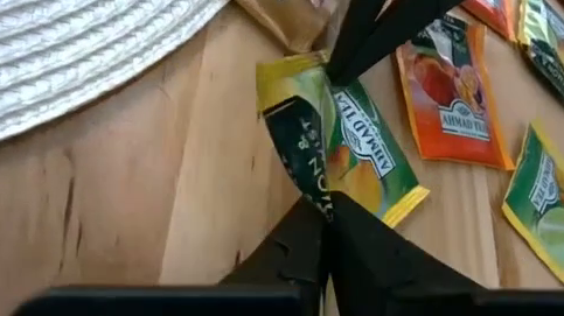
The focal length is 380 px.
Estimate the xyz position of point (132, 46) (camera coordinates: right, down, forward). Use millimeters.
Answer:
(-39, -30, 100)

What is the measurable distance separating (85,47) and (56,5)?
0.013 metres

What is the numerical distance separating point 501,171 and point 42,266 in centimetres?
17.6

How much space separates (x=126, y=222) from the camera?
3.59 inches

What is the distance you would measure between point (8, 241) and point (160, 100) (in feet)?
0.151

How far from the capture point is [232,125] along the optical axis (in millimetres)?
110

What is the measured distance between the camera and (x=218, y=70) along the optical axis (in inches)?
4.42

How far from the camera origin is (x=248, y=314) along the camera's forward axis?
0.036m

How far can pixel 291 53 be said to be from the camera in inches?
4.98

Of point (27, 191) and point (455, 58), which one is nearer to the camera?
point (27, 191)

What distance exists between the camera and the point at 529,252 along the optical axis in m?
0.164

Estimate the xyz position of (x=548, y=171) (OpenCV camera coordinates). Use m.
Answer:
(0.130, 0.007, 0.179)

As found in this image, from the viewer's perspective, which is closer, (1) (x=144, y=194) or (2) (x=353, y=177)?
(1) (x=144, y=194)

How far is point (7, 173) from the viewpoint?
0.082 metres

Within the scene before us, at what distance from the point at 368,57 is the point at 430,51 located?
60 millimetres

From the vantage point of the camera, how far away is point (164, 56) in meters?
0.105

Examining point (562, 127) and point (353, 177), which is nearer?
point (353, 177)
